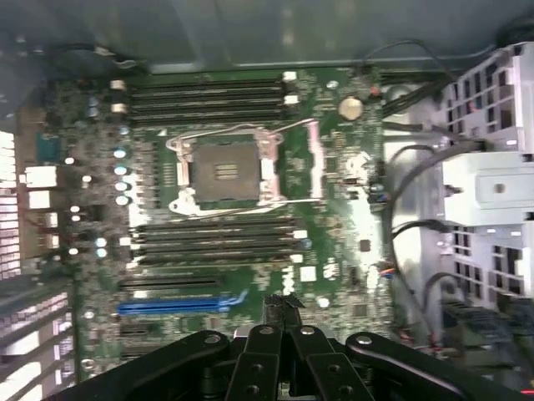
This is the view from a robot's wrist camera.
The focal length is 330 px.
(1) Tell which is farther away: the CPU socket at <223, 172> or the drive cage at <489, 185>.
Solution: The CPU socket
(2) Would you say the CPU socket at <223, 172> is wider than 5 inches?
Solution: No
